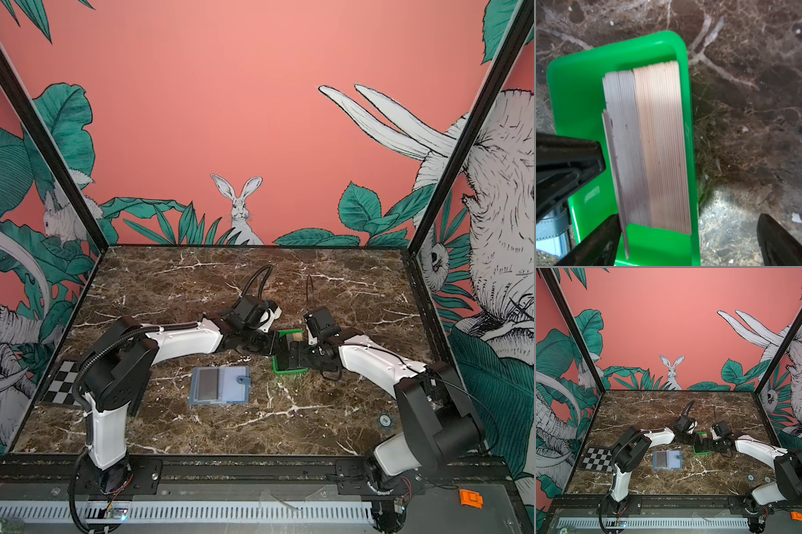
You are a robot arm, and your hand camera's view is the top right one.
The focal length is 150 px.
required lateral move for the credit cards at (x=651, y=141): left
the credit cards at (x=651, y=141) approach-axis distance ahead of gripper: 1.2 cm
